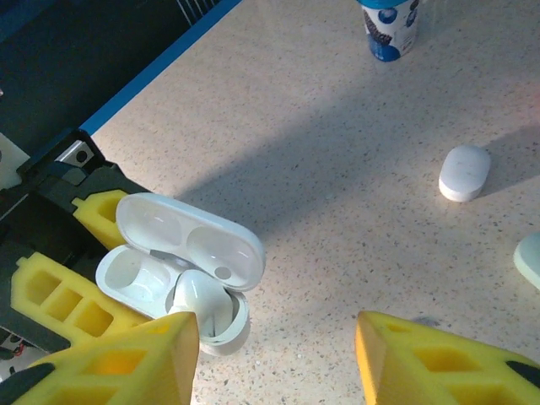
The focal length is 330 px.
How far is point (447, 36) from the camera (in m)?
0.457
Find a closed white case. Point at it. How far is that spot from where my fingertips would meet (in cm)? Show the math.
Where the fingertips would meet: at (276, 328), depth ≈ 9.3 cm
Closed white case: at (465, 172), depth ≈ 32.1 cm
Ahead = object depth − fingertip depth = 32.1 − 9.3 = 22.8 cm
Right of the fingertips ≈ 18.8 cm
Down from the fingertips ≈ -6.7 cm
Straight-line distance = √(ahead² + right² + down²) = √(22.8² + 18.8² + (-6.7)²) = 30.3 cm
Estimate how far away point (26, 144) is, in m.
0.614
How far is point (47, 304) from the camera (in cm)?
11.7
